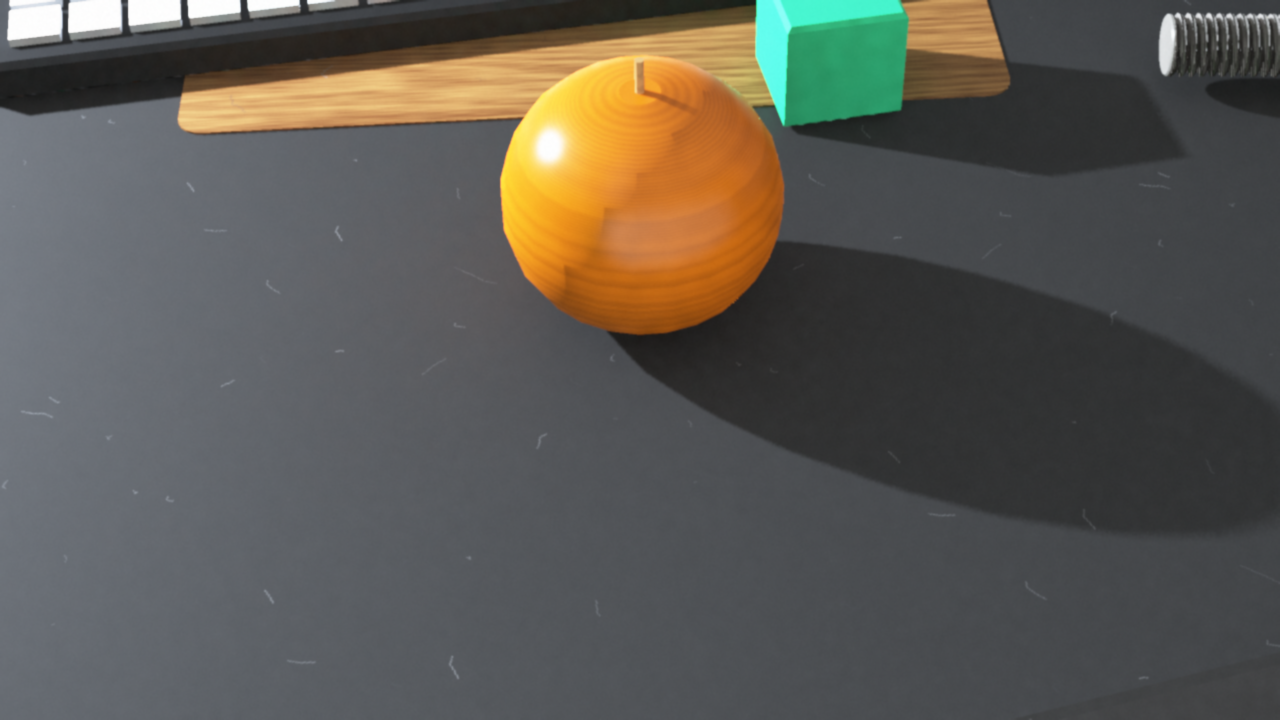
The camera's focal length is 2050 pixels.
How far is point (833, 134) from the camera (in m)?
0.64
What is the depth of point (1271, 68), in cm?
63.7
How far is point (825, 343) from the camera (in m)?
0.57
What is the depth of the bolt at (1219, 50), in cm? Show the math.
Physical size ≈ 1.8 cm
Edge pixels: (1219, 14), (1219, 74)
Size in pixels = 74 − 14 = 60 px
Distance = focal length × physical size ÷ size in pixels = 2050 × 1.8 ÷ 60 = 61.5 cm
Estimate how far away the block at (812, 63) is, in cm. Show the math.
Physical size ≈ 4.7 cm
Edge pixels: (759, 63), (904, 63)
Size in pixels = 904 − 759 = 145 px
Distance = focal length × physical size ÷ size in pixels = 2050 × 4.7 ÷ 145 = 66.4 cm
